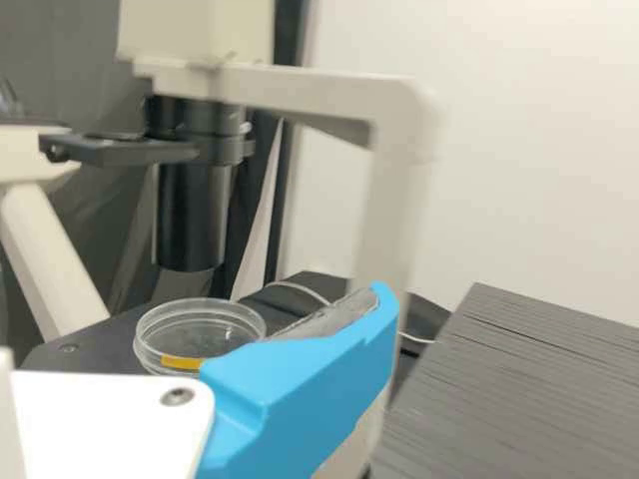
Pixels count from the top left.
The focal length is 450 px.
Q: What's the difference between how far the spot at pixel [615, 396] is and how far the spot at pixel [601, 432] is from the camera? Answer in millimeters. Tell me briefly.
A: Roughly 57 mm farther from the camera.
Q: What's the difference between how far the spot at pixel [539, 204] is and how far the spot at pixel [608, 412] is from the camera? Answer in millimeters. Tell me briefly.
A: Roughly 275 mm farther from the camera.
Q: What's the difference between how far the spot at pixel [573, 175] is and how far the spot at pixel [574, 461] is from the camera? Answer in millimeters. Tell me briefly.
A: Roughly 316 mm farther from the camera.
